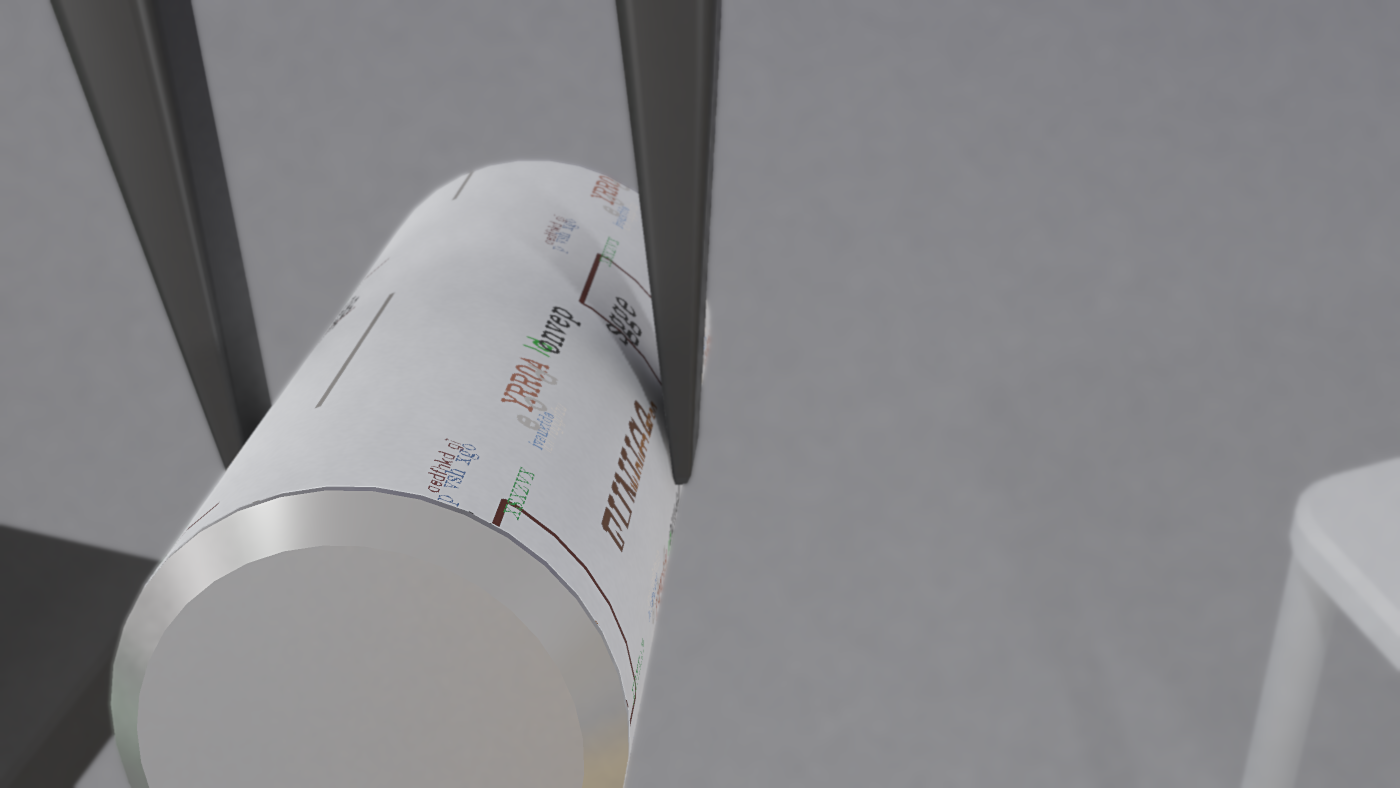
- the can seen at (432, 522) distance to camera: 0.20 metres.
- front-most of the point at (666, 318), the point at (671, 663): The point at (666, 318).
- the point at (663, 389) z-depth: 0.26 metres.
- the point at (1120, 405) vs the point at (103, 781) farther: The point at (1120, 405).
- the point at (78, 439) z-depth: 1.91 metres.
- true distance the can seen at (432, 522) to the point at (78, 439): 1.78 metres.
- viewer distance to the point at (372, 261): 2.14 metres.
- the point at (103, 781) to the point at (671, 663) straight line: 0.44 metres.
